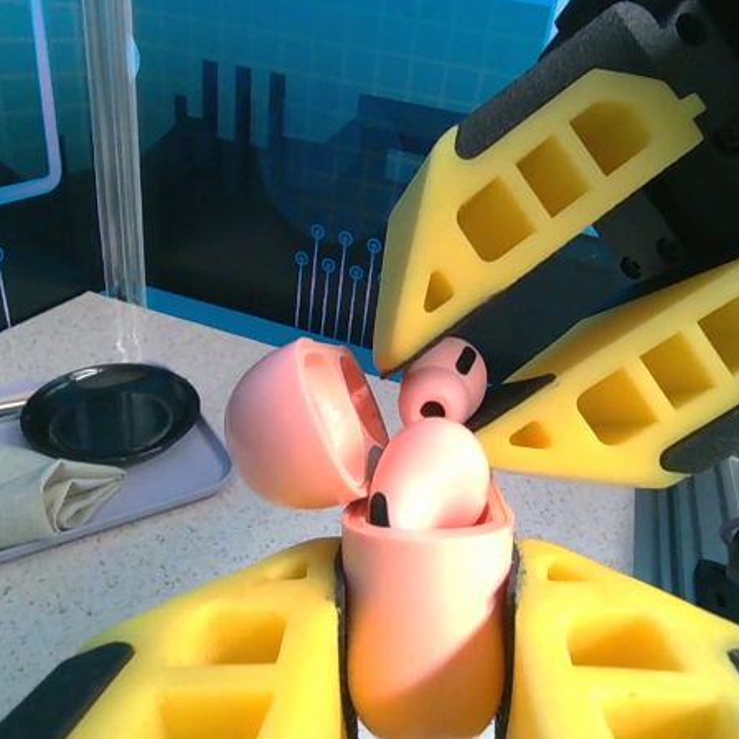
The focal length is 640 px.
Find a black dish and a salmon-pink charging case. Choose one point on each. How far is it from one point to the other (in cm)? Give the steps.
Black dish: pixel (119, 413), depth ≈ 60.0 cm
Salmon-pink charging case: pixel (304, 421), depth ≈ 7.2 cm
Offset in the image plane ≈ 27.4 cm
Depth offset = 60.0 - 7.2 = 52.8 cm
Total distance = √(offset in the image plane² + depth offset²) = √(27.4² + 52.8²) = 59.5 cm
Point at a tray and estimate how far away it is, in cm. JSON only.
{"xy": [193, 470], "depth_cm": 55.7}
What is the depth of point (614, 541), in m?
0.557
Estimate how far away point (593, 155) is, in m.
0.111
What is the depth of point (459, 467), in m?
0.077
